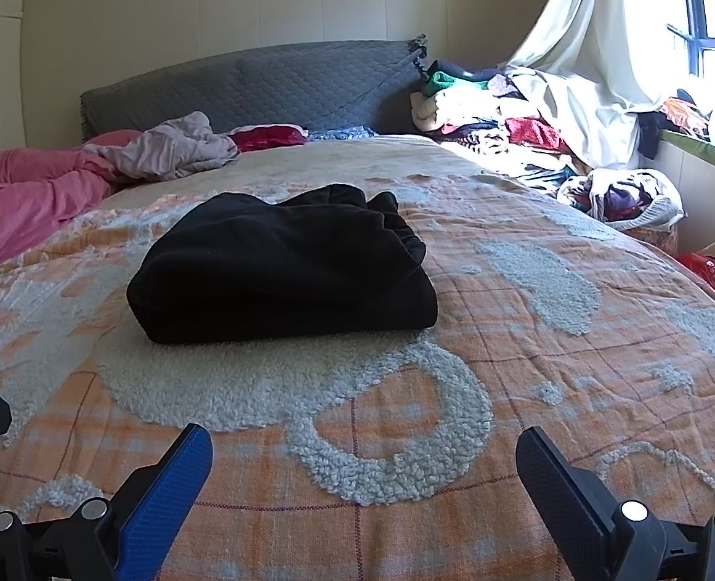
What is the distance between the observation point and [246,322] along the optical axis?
0.736ft

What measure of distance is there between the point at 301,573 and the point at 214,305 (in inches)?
6.29

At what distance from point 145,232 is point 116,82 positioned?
2312 mm

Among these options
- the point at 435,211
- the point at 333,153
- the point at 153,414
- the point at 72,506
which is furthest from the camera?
the point at 333,153

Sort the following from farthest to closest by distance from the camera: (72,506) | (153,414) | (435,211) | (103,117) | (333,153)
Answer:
(103,117) > (333,153) > (435,211) > (153,414) > (72,506)

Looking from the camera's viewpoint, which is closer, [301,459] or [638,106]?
[301,459]

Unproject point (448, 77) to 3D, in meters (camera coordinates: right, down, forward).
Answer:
(0.446, -1.075, 1.648)

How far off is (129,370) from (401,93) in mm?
2166

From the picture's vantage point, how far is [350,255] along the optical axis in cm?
22.5

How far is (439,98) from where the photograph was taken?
162.8 centimetres

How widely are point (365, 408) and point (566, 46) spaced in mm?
2219

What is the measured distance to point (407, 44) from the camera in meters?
1.919

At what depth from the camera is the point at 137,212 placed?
61.9cm

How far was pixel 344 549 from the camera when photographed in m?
0.119

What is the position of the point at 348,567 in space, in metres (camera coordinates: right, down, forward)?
(-0.004, 0.102, 0.113)

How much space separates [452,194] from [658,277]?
359mm

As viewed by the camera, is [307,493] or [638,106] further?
[638,106]

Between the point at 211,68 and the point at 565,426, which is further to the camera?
the point at 211,68

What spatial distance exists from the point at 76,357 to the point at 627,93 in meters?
2.239

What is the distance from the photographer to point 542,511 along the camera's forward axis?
0.081 meters

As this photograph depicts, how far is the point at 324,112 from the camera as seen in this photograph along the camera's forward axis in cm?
197.0

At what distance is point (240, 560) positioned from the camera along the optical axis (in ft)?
0.374

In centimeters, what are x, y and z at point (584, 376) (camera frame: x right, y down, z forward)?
(13.0, 4.6, 18.4)
